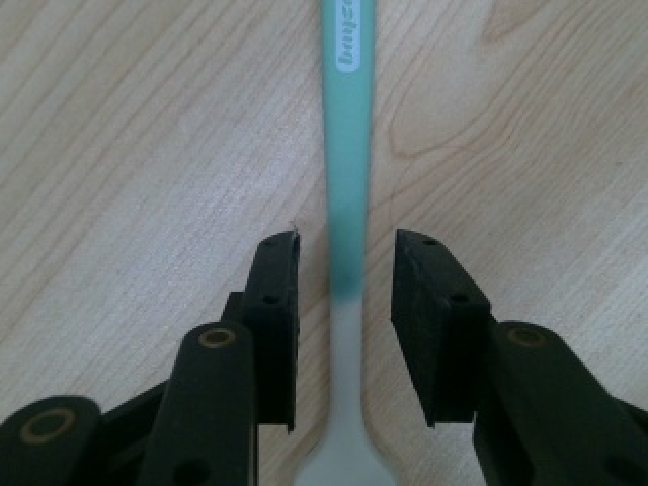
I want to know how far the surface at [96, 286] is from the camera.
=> It's about 13.3 centimeters away.
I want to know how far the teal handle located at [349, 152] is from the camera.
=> It's about 12.8 centimeters away.
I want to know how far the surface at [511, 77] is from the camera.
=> It's about 13.1 centimeters away.
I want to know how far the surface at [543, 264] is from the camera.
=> It's about 13.3 centimeters away.
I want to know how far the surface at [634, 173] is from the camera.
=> It's about 13.2 centimeters away.
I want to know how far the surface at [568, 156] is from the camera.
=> It's about 13.2 centimeters away.
